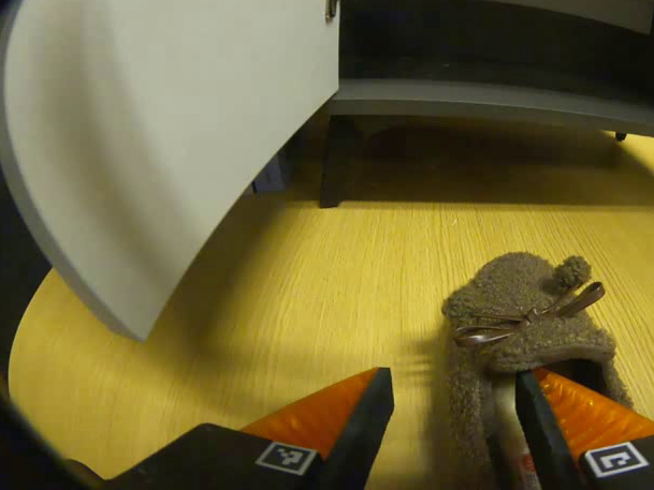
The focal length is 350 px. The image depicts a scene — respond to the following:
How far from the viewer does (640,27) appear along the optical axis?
254 mm

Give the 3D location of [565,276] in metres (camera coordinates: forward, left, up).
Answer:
(0.156, -0.129, -0.023)

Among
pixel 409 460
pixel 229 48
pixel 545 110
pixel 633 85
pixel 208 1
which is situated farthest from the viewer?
pixel 633 85

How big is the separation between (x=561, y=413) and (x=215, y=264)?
11.37 inches

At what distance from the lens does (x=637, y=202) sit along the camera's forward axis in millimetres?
277

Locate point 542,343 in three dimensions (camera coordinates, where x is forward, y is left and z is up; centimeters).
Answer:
(12.4, -9.0, -5.3)

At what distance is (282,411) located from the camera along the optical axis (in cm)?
11.6

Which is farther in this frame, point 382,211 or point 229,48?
point 382,211

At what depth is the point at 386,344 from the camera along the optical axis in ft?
0.724

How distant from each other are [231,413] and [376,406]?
0.415ft

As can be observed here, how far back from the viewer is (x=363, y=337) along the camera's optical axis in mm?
229

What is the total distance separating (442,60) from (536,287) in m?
0.380

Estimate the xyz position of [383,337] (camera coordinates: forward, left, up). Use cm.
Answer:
(22.5, -3.5, -7.1)

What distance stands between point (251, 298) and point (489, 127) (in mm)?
449

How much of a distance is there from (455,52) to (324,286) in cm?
41.9

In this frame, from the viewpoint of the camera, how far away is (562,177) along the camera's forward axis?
13.23 inches

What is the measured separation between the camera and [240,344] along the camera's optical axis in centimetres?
23.9

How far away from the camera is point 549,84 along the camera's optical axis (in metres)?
0.275

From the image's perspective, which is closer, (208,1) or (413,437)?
(208,1)

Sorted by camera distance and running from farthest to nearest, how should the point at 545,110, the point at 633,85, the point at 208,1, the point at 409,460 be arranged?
1. the point at 633,85
2. the point at 545,110
3. the point at 409,460
4. the point at 208,1

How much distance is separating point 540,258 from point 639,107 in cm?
25.4

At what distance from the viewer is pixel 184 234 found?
11.1 cm
